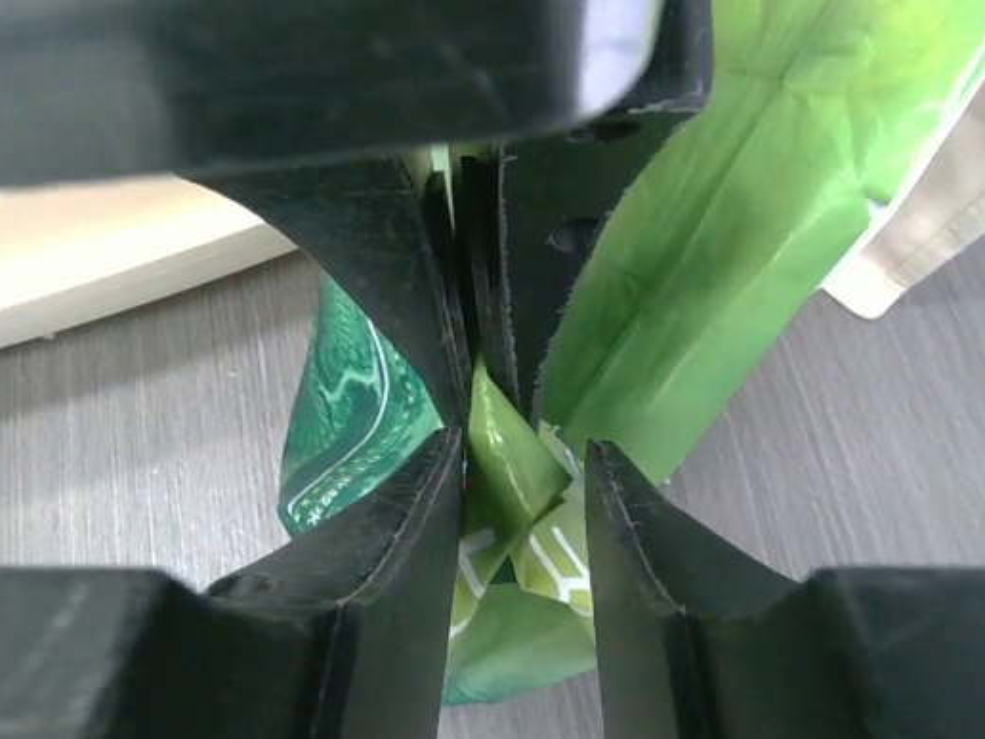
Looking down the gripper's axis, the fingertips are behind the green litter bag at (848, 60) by 6 centimeters.
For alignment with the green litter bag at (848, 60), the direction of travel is right.
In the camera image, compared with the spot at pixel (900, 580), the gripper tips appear higher.
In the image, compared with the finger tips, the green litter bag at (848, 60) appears higher.
